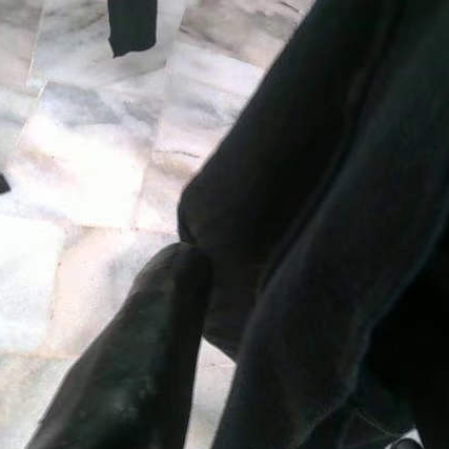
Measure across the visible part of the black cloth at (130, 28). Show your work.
Actual size ~ 8.7 cm
Endpoints: (110, 28), (156, 28)
Size in the image = 156 - 110 = 46 px
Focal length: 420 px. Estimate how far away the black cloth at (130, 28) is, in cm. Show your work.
Depth = focal length * actual size / size in the image = 420 * 8.7 / 46 = 79.4 cm
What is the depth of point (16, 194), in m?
0.802
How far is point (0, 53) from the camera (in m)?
0.949
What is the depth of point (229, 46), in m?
1.081
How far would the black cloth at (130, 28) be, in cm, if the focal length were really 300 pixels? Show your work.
Depth = focal length * actual size / size in the image = 300 * 8.7 / 46 = 56.7 cm
